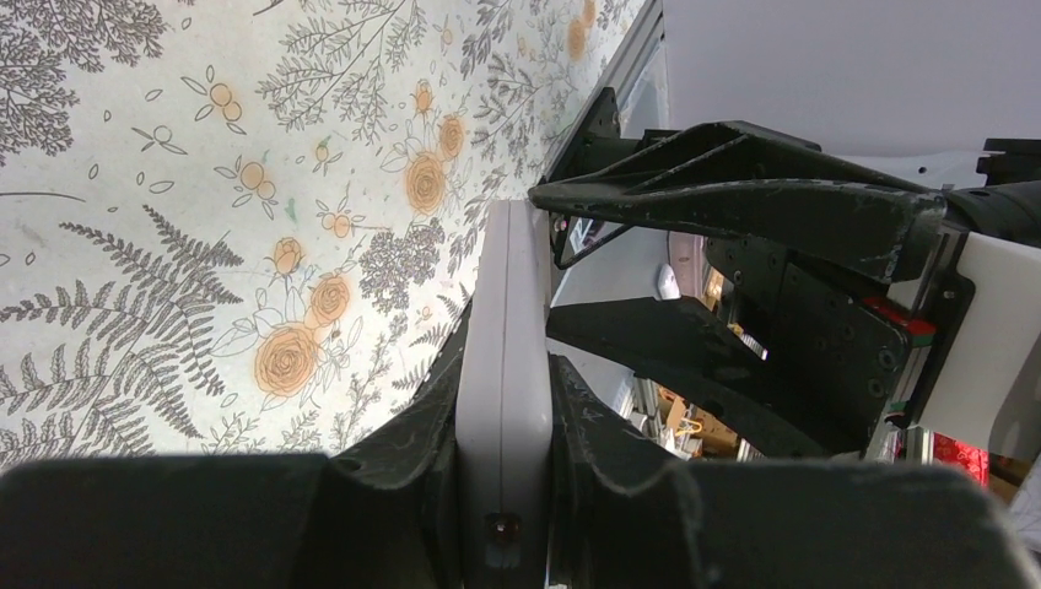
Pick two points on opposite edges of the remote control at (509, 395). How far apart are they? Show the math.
True size ≈ 1.6 cm
Endpoints: (458, 395), (550, 395)
Size in the image = 550 - 458 = 92 px
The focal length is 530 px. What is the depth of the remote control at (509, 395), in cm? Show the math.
Distance = focal length * true size / size in the image = 530 * 1.6 / 92 = 9.2 cm
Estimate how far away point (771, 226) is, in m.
0.152
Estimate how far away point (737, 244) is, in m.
0.208
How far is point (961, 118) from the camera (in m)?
0.663
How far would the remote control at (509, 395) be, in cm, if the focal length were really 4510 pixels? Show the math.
Distance = focal length * true size / size in the image = 4510 * 1.6 / 92 = 78.4 cm
